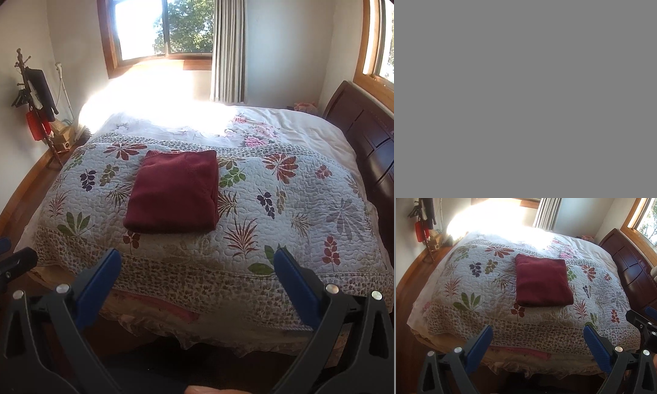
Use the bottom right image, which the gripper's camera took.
1. 30 centimetres wide hole, the dark red garment at x=542, y=281 pass or not
Yes
2. Depth to the dark red garment at x=542, y=281, please.
46.1 centimetres
